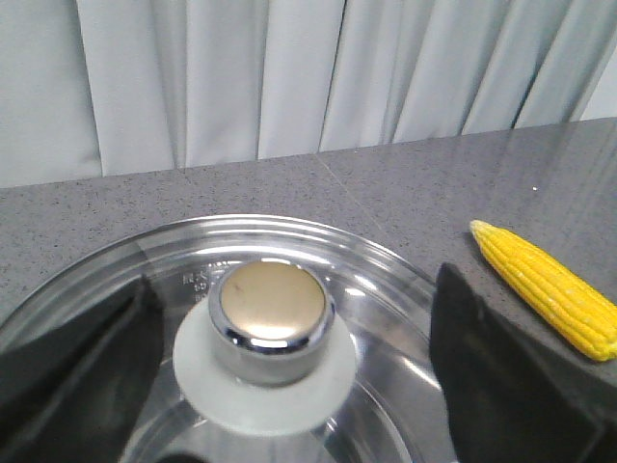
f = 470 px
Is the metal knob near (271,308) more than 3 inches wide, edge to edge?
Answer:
No.
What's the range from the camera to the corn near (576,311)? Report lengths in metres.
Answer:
0.411
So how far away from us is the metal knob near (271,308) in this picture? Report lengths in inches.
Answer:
6.6
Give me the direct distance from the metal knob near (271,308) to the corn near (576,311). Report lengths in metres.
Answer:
0.349
